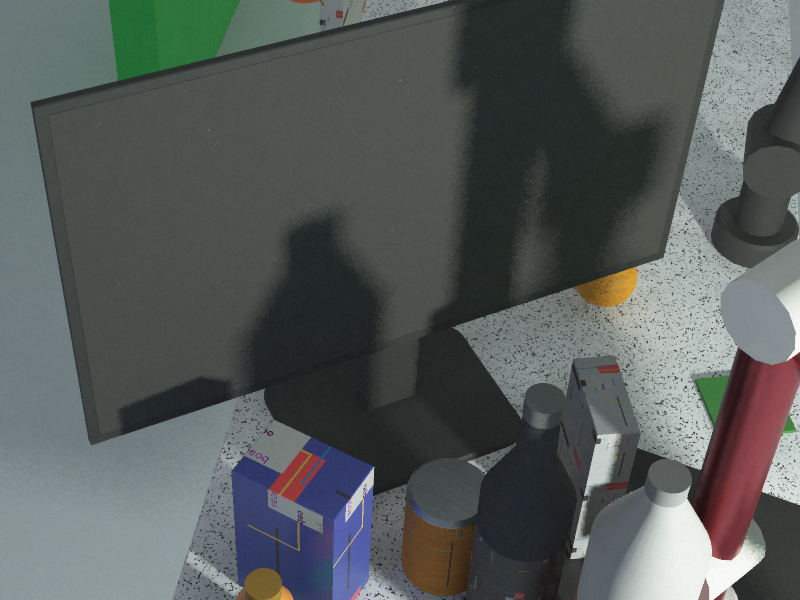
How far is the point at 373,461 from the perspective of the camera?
54.14 inches

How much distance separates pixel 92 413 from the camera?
48.37 inches

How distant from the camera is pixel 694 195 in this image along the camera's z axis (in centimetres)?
168.5

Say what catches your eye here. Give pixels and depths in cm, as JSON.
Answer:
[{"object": "bottle", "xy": [525, 510], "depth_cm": 110.1}, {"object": "monitor", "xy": [364, 212], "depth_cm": 121.3}]

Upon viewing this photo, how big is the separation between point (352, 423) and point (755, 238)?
0.506m

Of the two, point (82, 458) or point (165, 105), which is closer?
point (165, 105)

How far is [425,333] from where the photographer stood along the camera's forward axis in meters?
1.362

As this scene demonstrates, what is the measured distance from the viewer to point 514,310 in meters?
1.539

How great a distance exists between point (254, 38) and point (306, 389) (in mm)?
2015

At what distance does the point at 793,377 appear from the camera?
1.015 meters

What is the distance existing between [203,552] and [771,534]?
0.524 meters

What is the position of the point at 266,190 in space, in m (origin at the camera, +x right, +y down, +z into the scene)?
(-0.106, -0.087, 1.145)

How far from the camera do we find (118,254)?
44.10 inches

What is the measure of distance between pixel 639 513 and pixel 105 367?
0.461m

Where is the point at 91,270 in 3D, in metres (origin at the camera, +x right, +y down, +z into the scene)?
(-0.238, -0.023, 1.119)

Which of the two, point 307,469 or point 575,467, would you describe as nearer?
point 307,469

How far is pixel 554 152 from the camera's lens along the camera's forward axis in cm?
127.1

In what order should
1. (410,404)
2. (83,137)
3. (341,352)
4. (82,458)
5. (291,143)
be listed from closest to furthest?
(83,137) → (291,143) → (341,352) → (410,404) → (82,458)
